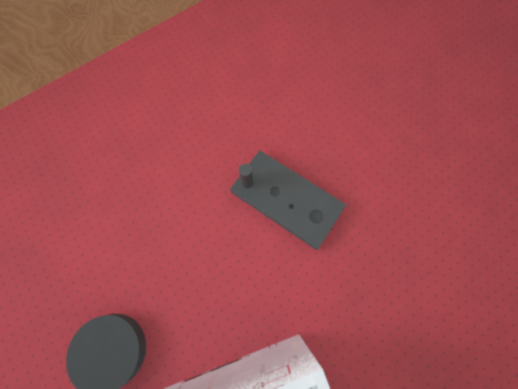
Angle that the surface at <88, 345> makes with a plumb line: 90°
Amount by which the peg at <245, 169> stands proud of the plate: 34 mm
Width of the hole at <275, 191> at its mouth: 10 mm
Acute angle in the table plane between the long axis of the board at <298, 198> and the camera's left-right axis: 35°
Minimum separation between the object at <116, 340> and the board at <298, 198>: 144 mm
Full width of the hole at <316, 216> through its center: 14 mm
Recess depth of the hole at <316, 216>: 4 mm
